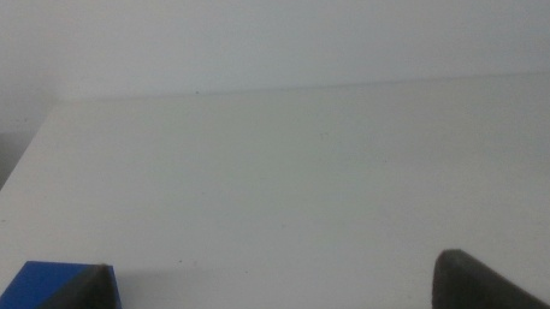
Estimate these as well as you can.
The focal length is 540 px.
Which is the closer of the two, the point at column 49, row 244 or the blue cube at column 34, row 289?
The blue cube at column 34, row 289.
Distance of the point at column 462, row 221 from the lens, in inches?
15.9 in.
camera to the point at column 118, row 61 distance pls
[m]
0.625 m.
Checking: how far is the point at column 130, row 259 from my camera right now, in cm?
38.3 cm.
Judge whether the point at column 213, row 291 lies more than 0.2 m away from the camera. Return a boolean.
True
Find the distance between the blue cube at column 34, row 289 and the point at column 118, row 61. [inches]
15.3 in.
